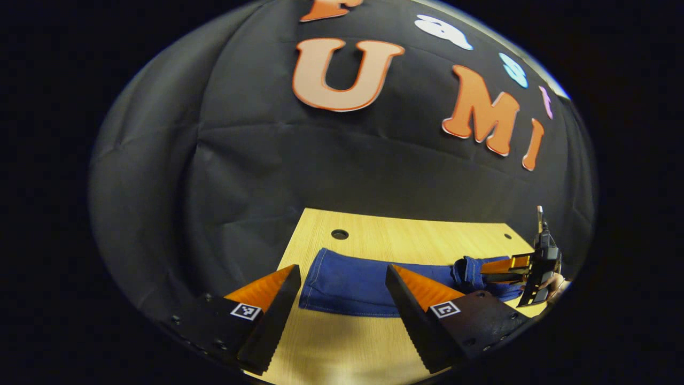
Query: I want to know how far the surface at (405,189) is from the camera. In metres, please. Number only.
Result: 0.575
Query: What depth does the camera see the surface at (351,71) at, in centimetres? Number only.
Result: 35.5
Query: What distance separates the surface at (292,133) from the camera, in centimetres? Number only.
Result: 47.2
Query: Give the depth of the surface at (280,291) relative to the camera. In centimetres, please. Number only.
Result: 9.7
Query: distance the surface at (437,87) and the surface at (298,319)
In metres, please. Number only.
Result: 0.740
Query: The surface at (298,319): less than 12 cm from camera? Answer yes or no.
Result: no
